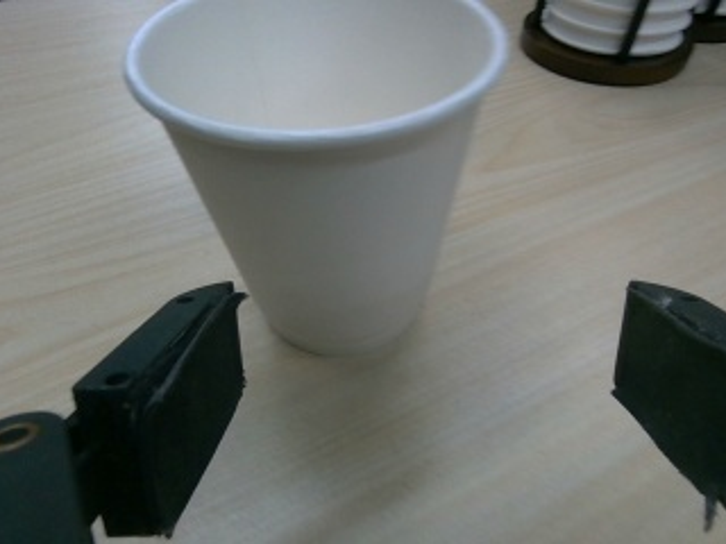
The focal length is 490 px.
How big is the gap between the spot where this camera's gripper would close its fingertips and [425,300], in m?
0.065

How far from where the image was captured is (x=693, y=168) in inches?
8.99

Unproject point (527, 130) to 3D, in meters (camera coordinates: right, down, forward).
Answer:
(0.086, -0.074, 0.253)

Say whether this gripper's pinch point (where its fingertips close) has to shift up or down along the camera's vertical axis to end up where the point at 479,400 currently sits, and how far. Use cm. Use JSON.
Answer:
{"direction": "down", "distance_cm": 3.2}

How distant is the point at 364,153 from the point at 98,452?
63mm

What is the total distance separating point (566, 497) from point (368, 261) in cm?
8.3

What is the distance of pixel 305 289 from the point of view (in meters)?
0.131

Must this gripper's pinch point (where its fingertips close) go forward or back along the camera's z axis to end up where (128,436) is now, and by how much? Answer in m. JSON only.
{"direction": "back", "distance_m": 0.047}

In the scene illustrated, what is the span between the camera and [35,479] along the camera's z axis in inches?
2.19

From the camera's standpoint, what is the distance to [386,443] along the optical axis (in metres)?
0.142

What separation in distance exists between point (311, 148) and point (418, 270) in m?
0.063

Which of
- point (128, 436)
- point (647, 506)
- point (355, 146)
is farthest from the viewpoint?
point (647, 506)

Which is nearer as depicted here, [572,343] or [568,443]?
[568,443]

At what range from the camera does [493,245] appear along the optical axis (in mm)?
196

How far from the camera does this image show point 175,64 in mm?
122

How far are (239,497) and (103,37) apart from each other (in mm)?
333

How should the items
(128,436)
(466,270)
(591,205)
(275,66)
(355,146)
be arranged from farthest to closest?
(591,205), (466,270), (275,66), (355,146), (128,436)

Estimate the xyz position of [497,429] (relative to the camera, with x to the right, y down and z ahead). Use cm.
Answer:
(4.0, 4.7, 14.3)

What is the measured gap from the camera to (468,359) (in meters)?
0.160

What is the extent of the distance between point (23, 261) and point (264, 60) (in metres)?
0.126

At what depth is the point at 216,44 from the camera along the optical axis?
0.441 ft

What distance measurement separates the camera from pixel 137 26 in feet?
1.157

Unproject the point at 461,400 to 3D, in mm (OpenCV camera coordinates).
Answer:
(31, 39, 150)

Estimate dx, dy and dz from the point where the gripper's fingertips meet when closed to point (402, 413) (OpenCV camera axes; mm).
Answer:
(-4, 35, 35)

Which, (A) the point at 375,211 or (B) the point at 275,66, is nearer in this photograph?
(A) the point at 375,211

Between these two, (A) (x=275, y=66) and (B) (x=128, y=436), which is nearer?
(B) (x=128, y=436)

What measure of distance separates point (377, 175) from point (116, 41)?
32.1cm
